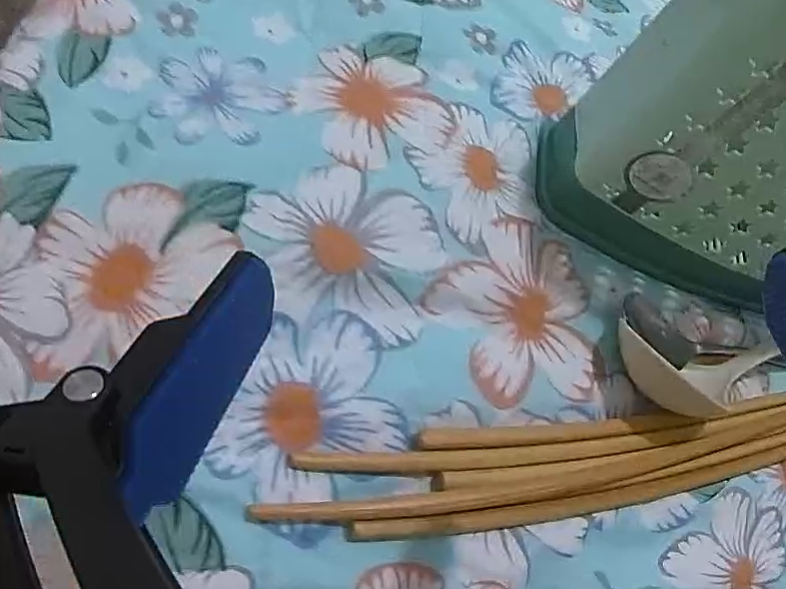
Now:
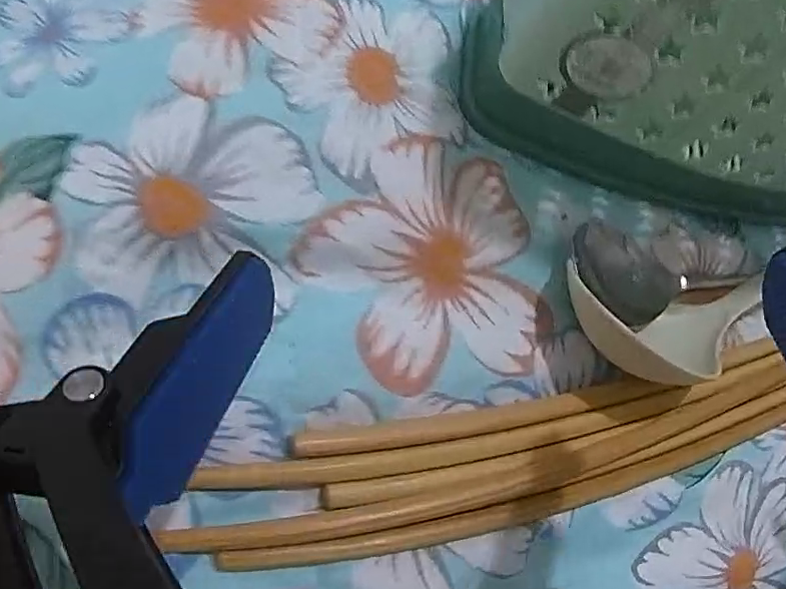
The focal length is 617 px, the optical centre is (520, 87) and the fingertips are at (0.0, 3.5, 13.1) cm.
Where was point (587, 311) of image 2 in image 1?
[634, 355]
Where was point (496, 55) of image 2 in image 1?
[570, 162]
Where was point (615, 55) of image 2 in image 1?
[667, 168]
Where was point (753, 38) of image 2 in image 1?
[767, 161]
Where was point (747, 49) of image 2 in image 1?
[762, 169]
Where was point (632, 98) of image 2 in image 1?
[673, 202]
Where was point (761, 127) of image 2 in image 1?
[766, 229]
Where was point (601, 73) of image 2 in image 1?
[655, 181]
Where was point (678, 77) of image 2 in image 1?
[710, 187]
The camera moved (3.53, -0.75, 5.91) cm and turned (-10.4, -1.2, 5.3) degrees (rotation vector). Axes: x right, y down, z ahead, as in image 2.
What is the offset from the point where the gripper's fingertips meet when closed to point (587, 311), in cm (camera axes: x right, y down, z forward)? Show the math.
Match in image 1: (634, 355)
Lens distortion: too large to triangulate
Estimated depth: about 16.4 cm
Right of the camera: about 1.9 cm
Down from the camera: about 6.3 cm
Offset = (right, down, depth) - fingertips = (1.9, 6.3, 16.4) - (0.0, 3.5, 13.1) = (1.9, 2.8, 3.3) cm
Between the fingers? no
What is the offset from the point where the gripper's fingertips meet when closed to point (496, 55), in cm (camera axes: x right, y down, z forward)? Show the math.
Match in image 1: (570, 162)
Lens distortion: small
With the camera's turn undone = (570, 162) rotated by (10.4, 1.2, -5.3) degrees = (584, 44)
Parallax in x = 584 - 496 = 88 px
Pixels from centre = 584 - 520 = 64 px
Depth = (focal length * move right - pixels from centre * move ahead) / parallax = (617 * 3.53 - 64 * 5.91) / 88 = (2178.01 - 378.24) / 88 = 1799.77 / 88 = 20.5 cm
Right of the camera = (x - centre x) * depth / focal length = (496 - 520) * 20.5 / 617 = -0.8 cm
Down from the camera = (y - centre y) * depth / focal length = (55 - 87) * 20.5 / 617 = -1.1 cm
Offset = (right, down, depth) - fingertips = (-0.8, -1.1, 20.5) - (0.0, 3.5, 13.1) = (-0.8, -4.6, 7.4) cm
Between the fingers? no
